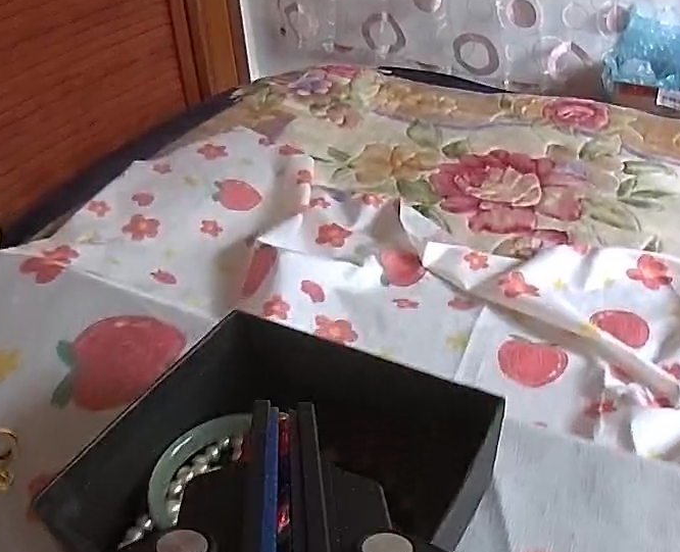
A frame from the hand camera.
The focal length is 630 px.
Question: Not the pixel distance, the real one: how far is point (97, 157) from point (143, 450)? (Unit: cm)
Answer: Somewhere around 102.2cm.

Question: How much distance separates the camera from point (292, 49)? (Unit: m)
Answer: It's roughly 2.256m from the lens.

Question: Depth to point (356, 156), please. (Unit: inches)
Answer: Looks like 45.6in.

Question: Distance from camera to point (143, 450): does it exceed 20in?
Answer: no

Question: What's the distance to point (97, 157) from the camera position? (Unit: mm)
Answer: Roughly 1141mm from the viewpoint.

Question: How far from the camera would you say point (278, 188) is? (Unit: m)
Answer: It's about 1.018m away.

